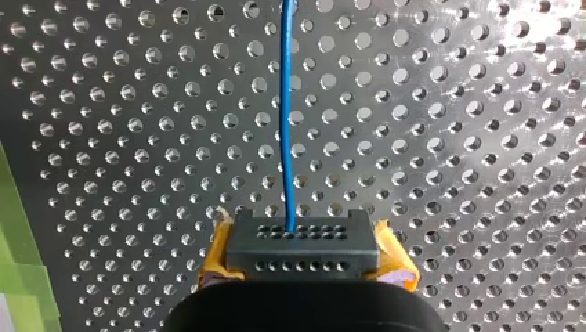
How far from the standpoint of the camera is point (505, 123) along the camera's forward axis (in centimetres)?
23.3

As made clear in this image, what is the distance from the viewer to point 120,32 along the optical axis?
0.239m

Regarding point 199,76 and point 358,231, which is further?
point 199,76

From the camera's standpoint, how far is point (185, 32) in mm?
235

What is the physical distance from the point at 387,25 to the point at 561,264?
184 mm

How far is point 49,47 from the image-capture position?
24.7 centimetres

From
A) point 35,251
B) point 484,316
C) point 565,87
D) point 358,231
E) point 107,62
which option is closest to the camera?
point 358,231

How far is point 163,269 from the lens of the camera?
0.296 m

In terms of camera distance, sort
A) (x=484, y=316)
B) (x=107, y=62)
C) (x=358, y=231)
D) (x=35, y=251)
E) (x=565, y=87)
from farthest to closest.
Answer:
(x=35, y=251) → (x=484, y=316) → (x=107, y=62) → (x=565, y=87) → (x=358, y=231)

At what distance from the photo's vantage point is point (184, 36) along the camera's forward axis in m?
0.236

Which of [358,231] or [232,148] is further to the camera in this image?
[232,148]

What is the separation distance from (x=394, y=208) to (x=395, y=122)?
0.056 metres

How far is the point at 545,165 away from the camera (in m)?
0.239

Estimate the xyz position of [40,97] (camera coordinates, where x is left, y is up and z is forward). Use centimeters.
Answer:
(15.9, 5.0, 26.1)

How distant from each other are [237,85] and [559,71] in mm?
176

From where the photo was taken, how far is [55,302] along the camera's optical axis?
12.48 inches

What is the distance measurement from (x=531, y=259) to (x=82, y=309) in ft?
1.043

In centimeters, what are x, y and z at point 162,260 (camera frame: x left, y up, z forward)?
(9.3, -5.8, 29.3)

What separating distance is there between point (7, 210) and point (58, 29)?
0.445 feet

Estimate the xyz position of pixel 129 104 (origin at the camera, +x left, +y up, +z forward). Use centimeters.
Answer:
(10.1, 4.5, 25.4)

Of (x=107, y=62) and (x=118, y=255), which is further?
(x=118, y=255)

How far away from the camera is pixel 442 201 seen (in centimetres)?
25.4
